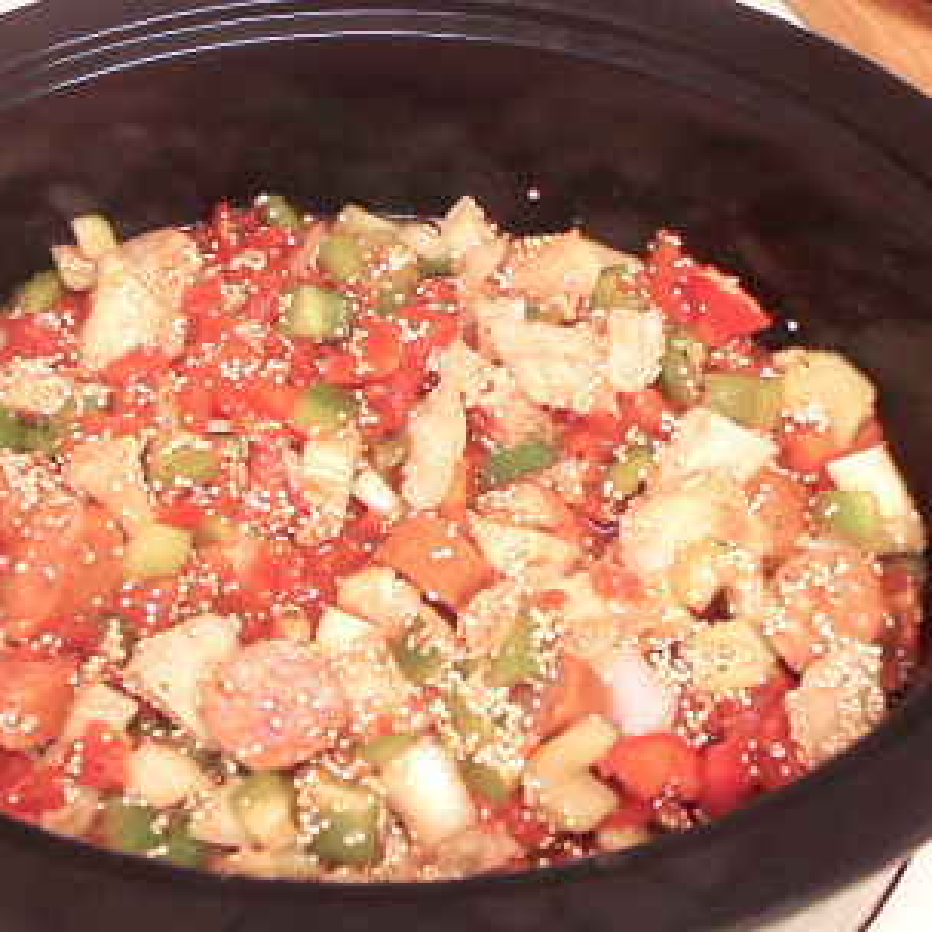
(1) Work out how far the food mixture is from the camera's viewpoint. I need it in centimeters. No need to be exact.
Solution: 53 cm
(2) Is the green vegetable piece at (344, 820) small enough across to fit a 4 cm opening?
Solution: Yes
(3) Estimate, in the real 3D scene, the distance from the green vegetable piece at (344, 820) to the food mixture at (366, 547). I need it in centimeters. No need to be exact.
Solution: 9 cm
